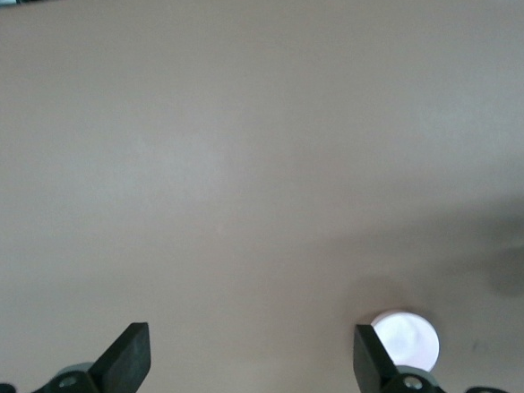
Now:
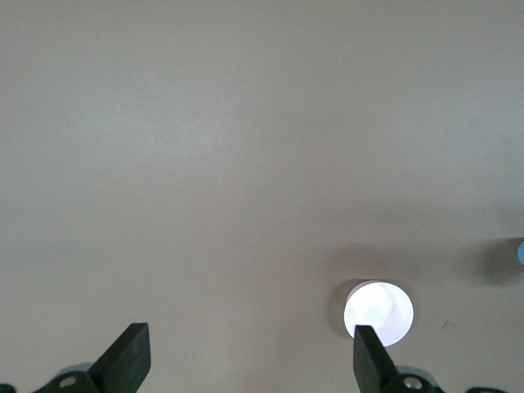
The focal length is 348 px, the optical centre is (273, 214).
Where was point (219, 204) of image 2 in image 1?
[223, 257]
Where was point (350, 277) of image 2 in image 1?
[367, 310]
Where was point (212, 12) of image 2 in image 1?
[188, 72]
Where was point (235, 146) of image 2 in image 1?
[230, 197]
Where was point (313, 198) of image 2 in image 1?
[317, 237]
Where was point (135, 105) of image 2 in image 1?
[128, 173]
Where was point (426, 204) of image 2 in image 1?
[433, 225]
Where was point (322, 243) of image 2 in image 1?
[333, 281]
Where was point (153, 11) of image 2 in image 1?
[132, 81]
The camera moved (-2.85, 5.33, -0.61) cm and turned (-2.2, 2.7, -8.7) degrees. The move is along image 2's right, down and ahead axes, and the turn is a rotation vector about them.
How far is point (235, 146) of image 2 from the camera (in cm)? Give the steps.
In image 1: (230, 197)
Lens distortion: small
With the camera's turn undone = (230, 197) rotated by (2.2, -2.7, 8.7) degrees = (217, 176)
Parallax in y = 176 - 146 = 30 px
Pixels from centre = 176 - 214 = -38 px
Depth = (focal length * move down - pixels from centre * move ahead) / parallax = (348 * 5.33 - (-38) * (-0.61)) / 30 = (1854.84 - 23.18) / 30 = 1831.66 / 30 = 61.1 cm
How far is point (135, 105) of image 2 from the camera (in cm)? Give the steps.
In image 1: (128, 173)
Lens distortion: small
With the camera's turn undone = (128, 173) rotated by (2.2, -2.7, 8.7) degrees = (117, 135)
Parallax in y = 135 - 105 = 30 px
Pixels from centre = 135 - 214 = -79 px
Depth = (focal length * move down - pixels from centre * move ahead) / parallax = (348 * 5.33 - (-79) * (-0.61)) / 30 = (1854.84 - 48.19) / 30 = 1806.65 / 30 = 60.2 cm
